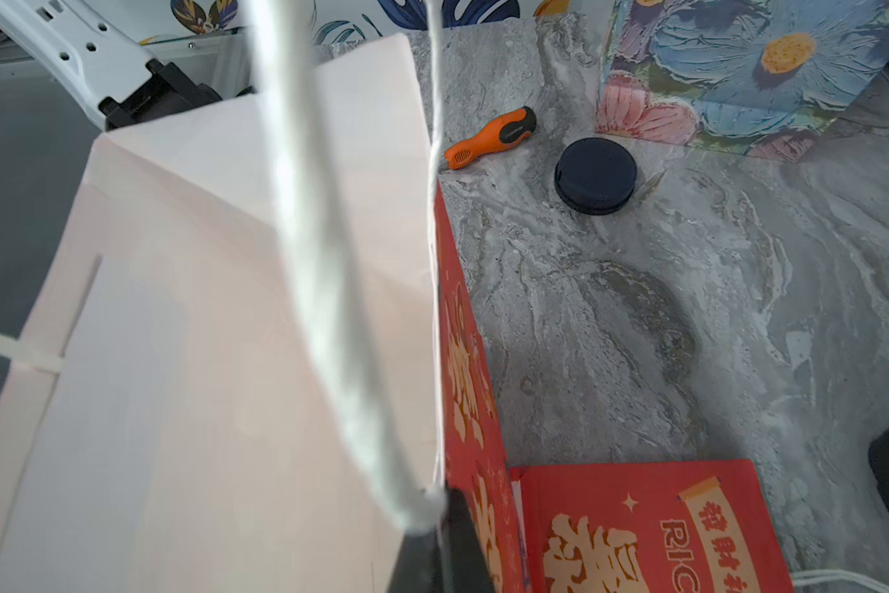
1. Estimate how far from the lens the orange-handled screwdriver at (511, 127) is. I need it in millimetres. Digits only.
477
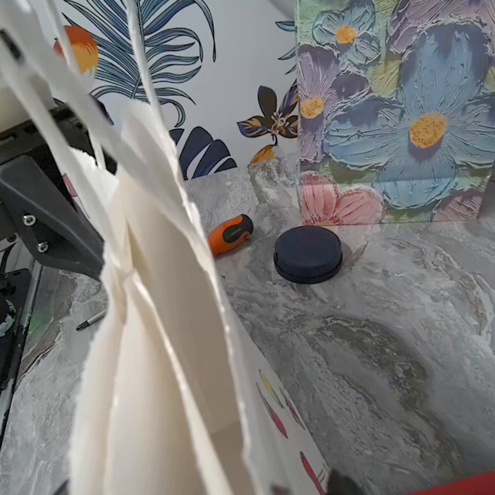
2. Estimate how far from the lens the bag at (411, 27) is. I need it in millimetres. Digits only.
384
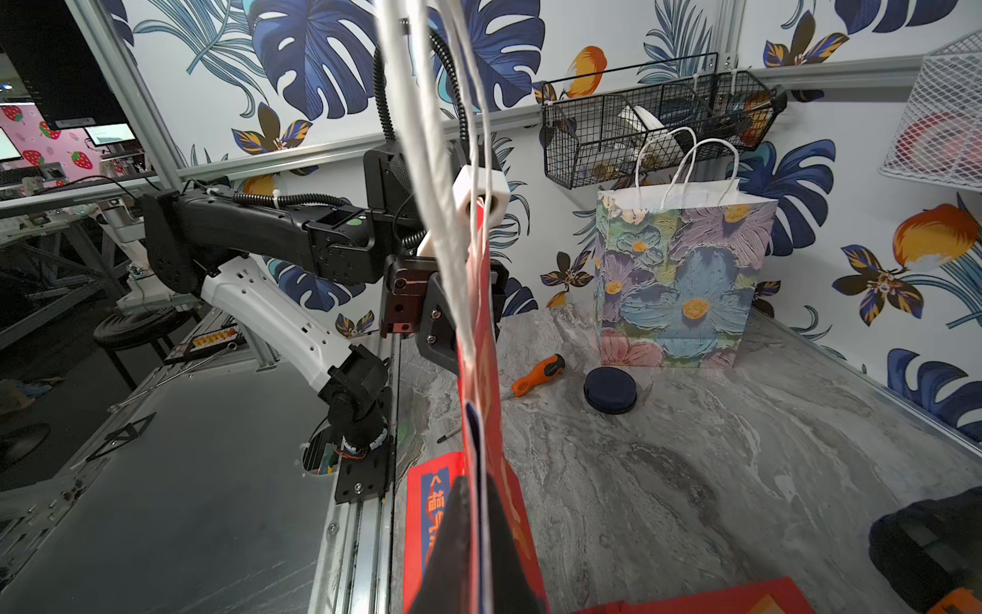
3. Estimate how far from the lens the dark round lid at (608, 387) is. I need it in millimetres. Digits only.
558
